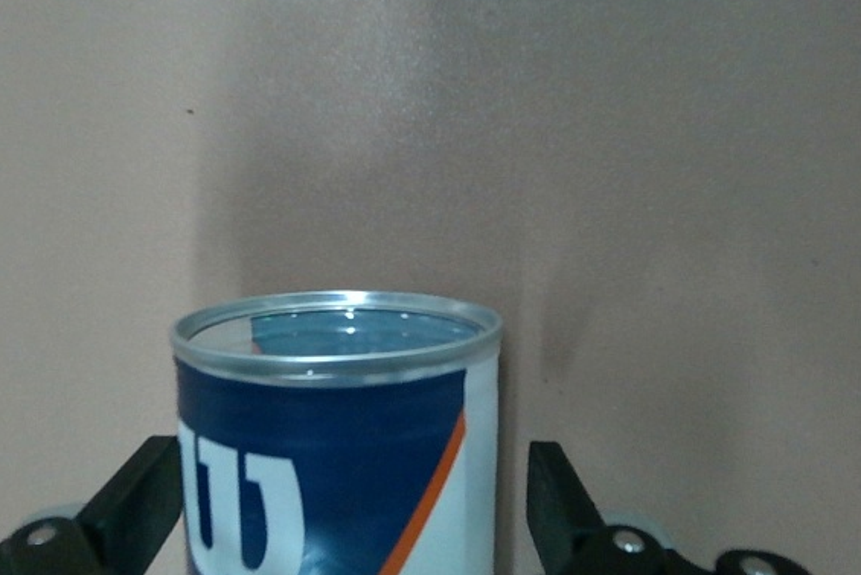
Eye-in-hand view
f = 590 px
How far away from the fingertips is the can near (339,468)?

6.1cm

